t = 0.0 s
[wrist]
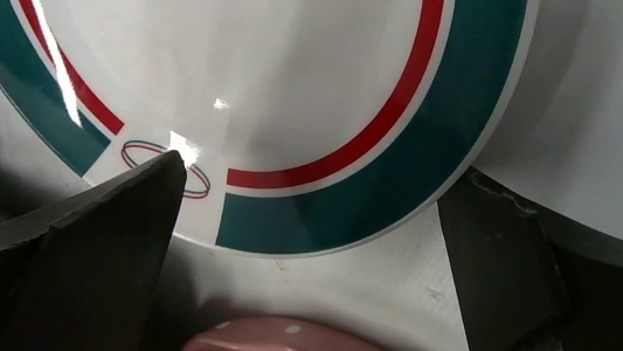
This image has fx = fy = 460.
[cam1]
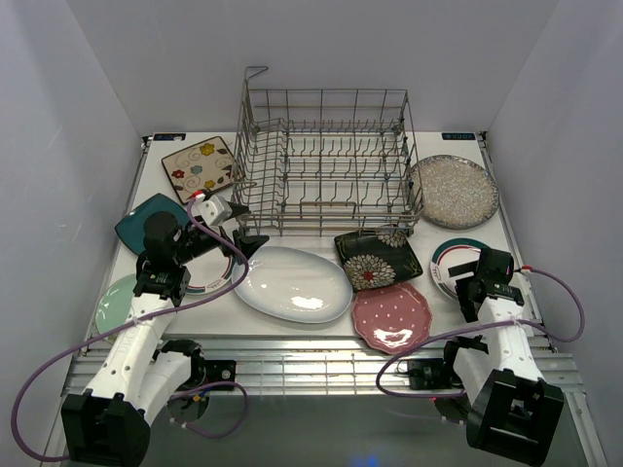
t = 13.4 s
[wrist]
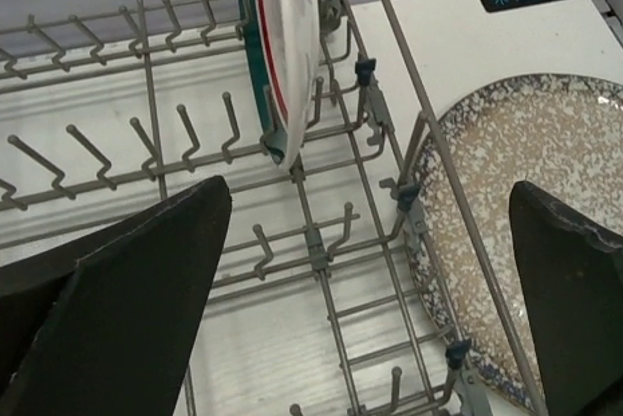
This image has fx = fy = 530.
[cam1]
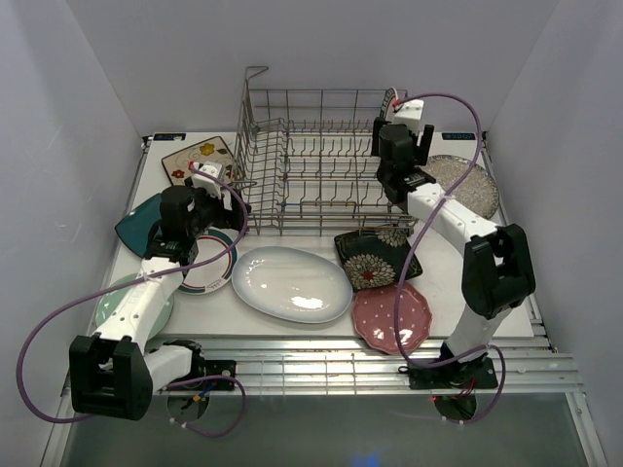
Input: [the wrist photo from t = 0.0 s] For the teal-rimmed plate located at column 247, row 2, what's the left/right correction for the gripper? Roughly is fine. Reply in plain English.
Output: Measured left/right from the fingertips, the teal-rimmed plate located at column 247, row 2 sits 2 cm left.
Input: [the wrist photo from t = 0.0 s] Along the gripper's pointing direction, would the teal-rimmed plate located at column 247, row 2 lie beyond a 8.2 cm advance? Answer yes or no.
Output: no
